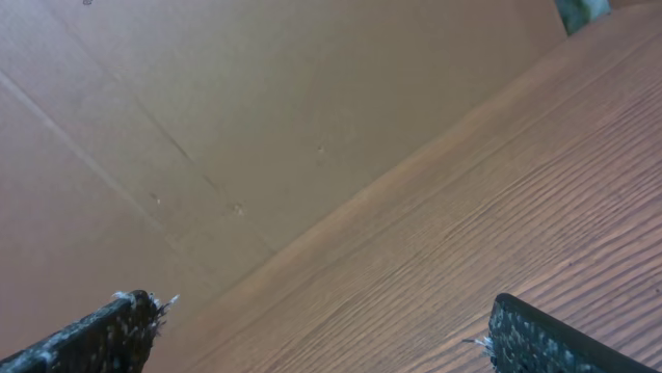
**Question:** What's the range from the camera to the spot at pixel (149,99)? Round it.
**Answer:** Roughly 0.56 meters

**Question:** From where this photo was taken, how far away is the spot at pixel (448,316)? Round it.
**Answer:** Roughly 0.30 meters

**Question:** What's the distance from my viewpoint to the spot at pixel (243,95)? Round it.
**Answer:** Roughly 0.57 meters

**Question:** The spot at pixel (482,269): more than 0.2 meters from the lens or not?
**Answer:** Yes

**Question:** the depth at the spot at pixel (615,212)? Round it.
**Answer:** Roughly 0.28 meters

